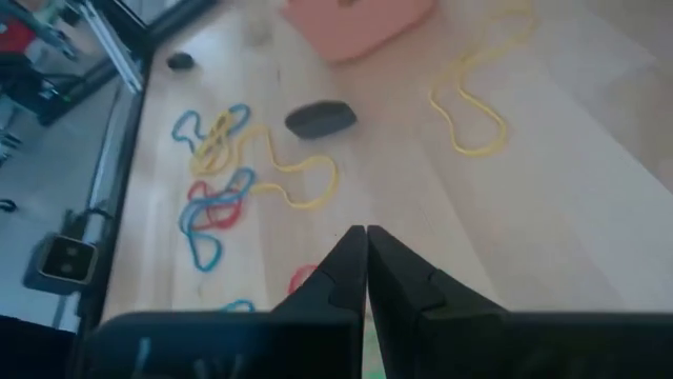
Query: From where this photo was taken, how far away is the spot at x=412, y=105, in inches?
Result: 10.4 in.
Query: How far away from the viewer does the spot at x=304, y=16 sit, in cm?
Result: 27.5 cm.
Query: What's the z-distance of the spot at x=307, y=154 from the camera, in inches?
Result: 11.5 in.
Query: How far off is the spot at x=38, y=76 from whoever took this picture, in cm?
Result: 64.0 cm.
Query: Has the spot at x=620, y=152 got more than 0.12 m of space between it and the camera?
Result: Yep.
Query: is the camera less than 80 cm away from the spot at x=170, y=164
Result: Yep.
